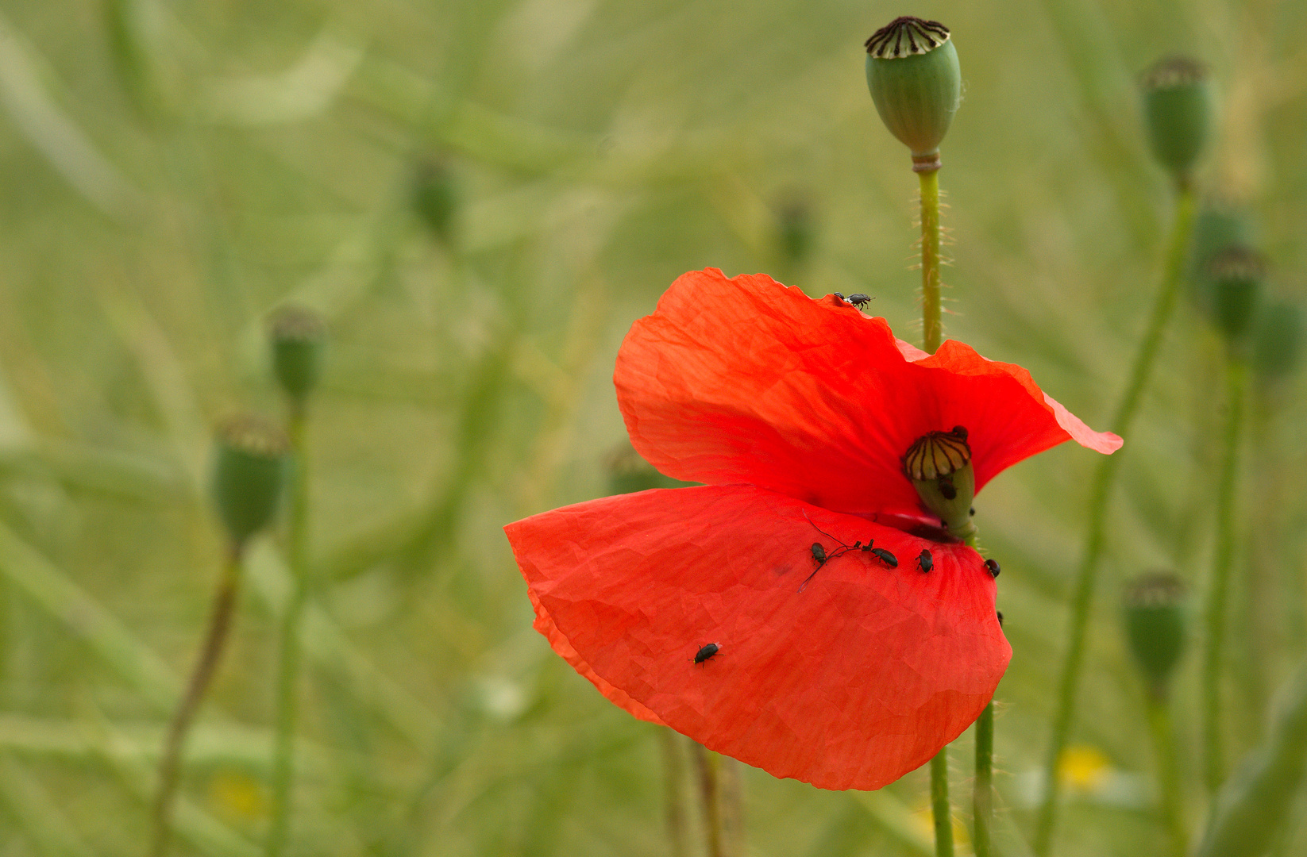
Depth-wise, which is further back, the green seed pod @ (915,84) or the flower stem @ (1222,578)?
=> flower stem
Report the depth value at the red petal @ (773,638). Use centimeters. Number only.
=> 18.1
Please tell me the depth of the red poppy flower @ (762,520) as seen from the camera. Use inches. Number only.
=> 7.4
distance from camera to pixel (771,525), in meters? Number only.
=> 0.187
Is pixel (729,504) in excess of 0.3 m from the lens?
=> no
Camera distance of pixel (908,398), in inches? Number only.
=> 7.6
